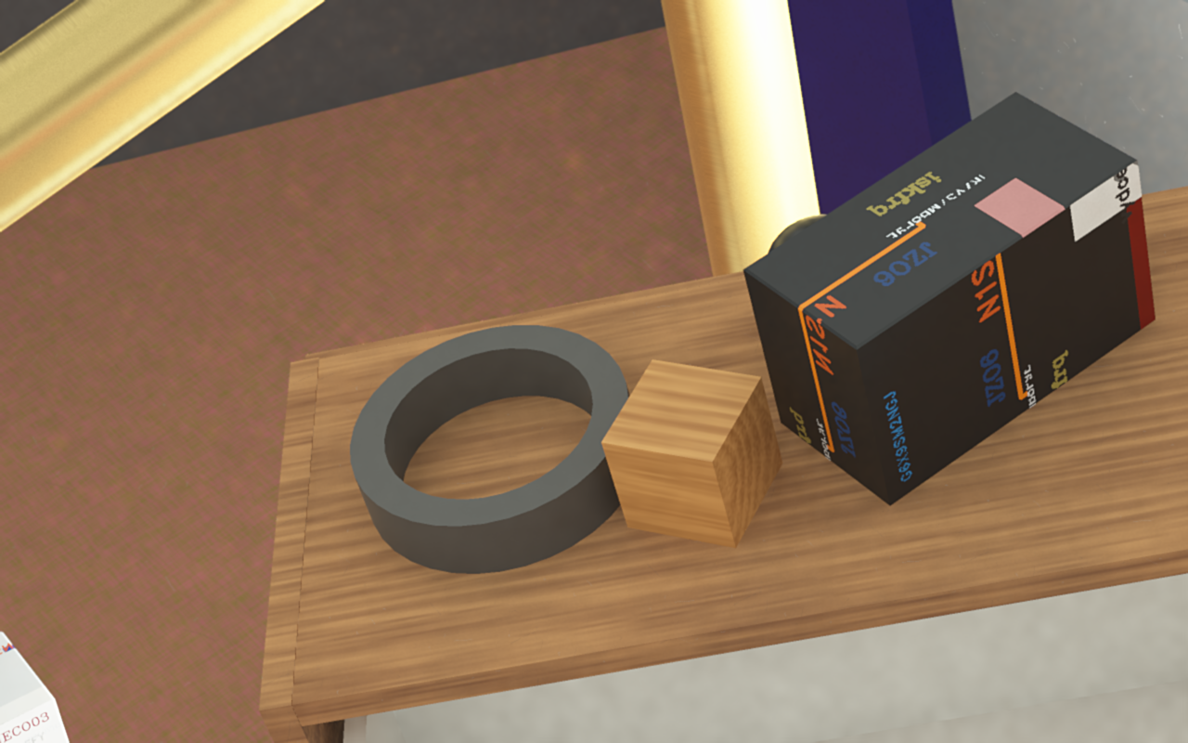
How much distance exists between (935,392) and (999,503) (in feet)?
0.14

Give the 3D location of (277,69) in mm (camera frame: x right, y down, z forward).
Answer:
(-426, -406, 3556)

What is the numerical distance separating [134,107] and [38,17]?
8.006ft

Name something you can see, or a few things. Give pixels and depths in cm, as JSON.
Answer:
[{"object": "cube", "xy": [693, 452], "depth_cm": 87.2}]

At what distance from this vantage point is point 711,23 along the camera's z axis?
49.46 inches

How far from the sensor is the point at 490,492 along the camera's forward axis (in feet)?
3.09

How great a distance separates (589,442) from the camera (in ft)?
3.00

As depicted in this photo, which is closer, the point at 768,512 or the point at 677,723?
the point at 768,512

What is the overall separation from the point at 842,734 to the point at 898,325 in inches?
7.68

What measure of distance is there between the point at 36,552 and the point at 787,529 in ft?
7.54

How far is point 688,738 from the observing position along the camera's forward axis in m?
0.98

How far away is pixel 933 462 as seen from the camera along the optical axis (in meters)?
0.89

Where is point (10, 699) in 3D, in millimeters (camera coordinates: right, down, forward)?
(-275, 154, 1245)

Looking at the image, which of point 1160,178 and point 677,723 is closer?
point 677,723

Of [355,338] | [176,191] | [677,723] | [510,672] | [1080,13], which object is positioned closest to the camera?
[510,672]

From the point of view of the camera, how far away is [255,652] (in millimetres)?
2872

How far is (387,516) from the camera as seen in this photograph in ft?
3.00

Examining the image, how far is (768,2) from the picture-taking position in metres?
1.26
